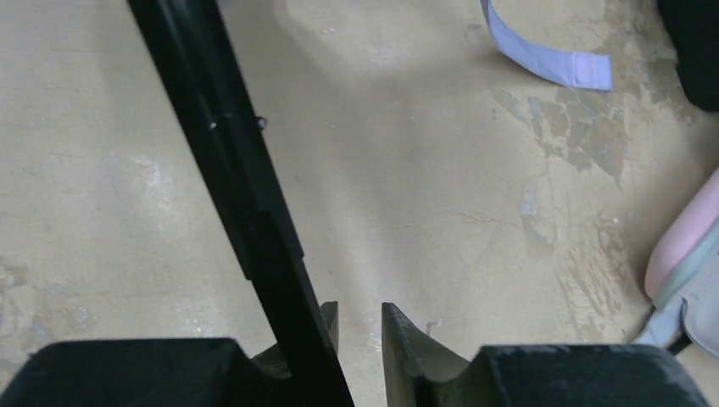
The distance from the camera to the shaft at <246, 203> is 5.9 centimetres.
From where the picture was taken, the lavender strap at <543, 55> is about 28.3 centimetres away.
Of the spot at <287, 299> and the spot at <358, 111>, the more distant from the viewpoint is the spot at <358, 111>.
